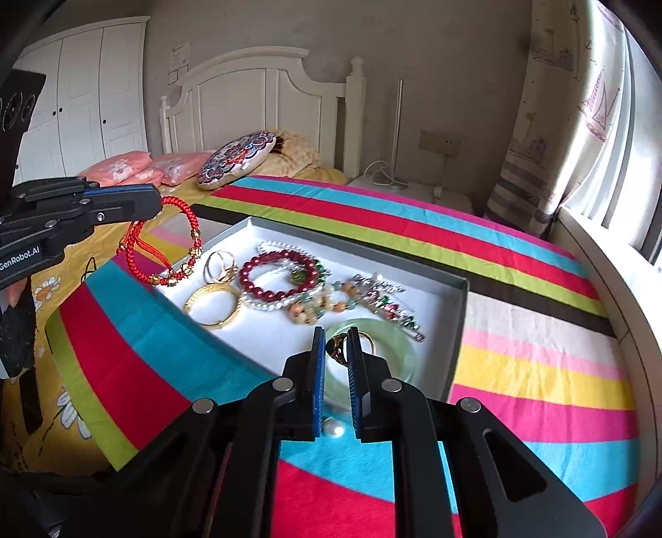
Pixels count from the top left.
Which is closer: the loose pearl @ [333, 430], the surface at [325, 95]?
The loose pearl @ [333, 430].
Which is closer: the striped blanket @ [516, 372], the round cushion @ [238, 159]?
The striped blanket.
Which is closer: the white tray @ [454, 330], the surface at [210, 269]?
The white tray @ [454, 330].
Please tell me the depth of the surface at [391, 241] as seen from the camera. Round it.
36 cm.
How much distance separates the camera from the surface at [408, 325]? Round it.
22 cm.
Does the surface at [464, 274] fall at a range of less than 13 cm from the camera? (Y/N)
N.
